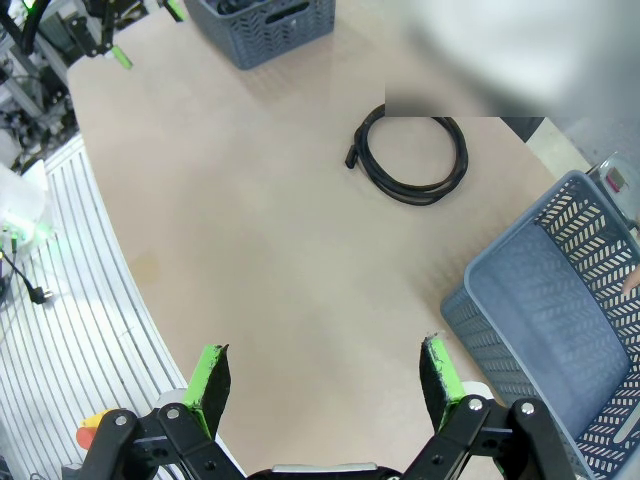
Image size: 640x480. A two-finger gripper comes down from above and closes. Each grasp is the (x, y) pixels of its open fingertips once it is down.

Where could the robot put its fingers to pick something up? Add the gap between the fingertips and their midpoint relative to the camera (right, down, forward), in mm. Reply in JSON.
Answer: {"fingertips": [[347, 132], [377, 141]], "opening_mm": 45, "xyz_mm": [60, -159, 503]}

